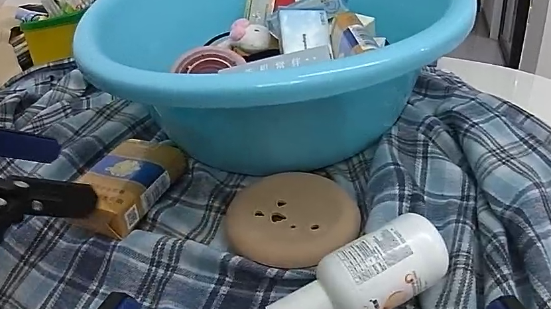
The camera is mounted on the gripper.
1. At which pixel can you see the round tan cushion, and how far away, in centimetres?
<294, 220>, 24.0cm
